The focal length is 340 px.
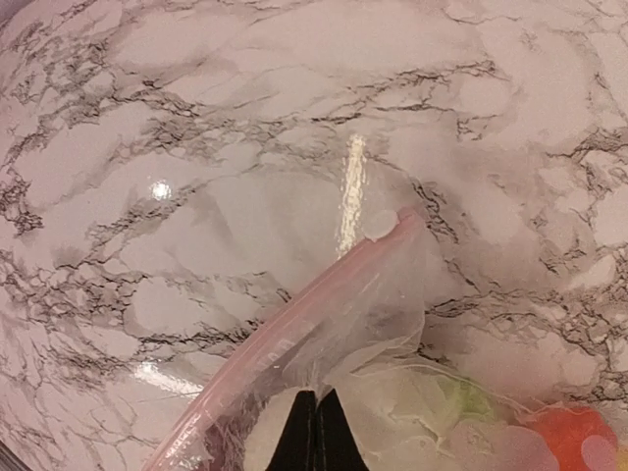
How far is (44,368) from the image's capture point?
0.272m

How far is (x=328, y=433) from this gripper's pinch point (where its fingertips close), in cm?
2.5

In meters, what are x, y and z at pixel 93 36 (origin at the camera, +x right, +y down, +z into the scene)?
(-0.215, -0.198, 0.256)

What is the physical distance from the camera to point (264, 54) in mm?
210

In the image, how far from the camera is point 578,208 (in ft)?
0.533

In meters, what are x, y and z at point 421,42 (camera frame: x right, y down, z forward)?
(0.074, -0.122, 0.185)

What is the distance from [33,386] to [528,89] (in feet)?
1.794

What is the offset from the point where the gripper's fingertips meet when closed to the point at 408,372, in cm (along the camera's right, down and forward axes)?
(6.1, 3.2, 9.2)

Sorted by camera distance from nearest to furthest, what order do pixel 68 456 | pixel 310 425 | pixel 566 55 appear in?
pixel 310 425
pixel 566 55
pixel 68 456

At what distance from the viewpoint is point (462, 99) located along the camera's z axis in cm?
18.0

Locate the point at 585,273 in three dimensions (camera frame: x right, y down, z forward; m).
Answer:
(0.175, 0.025, 0.161)

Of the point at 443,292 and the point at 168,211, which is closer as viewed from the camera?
the point at 443,292

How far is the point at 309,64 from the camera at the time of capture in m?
0.203

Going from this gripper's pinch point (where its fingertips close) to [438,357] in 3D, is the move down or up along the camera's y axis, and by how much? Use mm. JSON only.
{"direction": "down", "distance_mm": 23}

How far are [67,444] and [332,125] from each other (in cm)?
42.9

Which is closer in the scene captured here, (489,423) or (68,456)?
(489,423)

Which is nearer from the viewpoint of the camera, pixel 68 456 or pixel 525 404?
pixel 525 404

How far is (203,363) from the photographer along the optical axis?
221 millimetres

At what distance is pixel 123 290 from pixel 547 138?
1.047 ft

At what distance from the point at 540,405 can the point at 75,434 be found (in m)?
0.430

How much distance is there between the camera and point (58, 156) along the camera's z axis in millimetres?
261

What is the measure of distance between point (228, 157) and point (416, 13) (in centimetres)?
16.1

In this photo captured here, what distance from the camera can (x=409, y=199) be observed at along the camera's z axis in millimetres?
189

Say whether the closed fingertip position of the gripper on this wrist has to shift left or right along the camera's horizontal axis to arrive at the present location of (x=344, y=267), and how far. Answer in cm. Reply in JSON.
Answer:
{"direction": "right", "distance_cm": 2.1}

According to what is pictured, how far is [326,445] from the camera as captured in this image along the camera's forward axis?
6.5 cm

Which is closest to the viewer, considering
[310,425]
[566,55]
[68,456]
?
[310,425]

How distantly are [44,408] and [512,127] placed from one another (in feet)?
1.706
